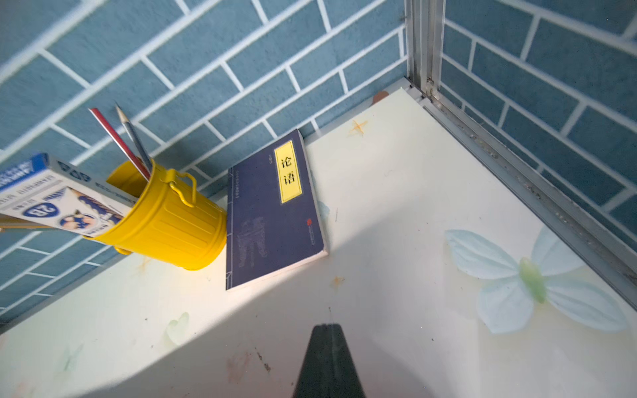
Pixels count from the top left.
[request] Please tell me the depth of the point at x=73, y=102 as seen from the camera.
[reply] Approximately 238 mm
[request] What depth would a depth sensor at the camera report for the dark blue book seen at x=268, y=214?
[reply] Approximately 288 mm
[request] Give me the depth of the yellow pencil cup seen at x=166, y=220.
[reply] Approximately 239 mm
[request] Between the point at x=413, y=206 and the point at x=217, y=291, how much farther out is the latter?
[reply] Approximately 40 mm
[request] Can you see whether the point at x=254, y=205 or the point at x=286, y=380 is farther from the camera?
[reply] The point at x=254, y=205
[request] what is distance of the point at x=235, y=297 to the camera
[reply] Approximately 265 mm
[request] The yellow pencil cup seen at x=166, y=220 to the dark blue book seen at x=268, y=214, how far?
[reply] Approximately 111 mm
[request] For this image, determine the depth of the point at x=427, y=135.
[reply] Approximately 271 mm
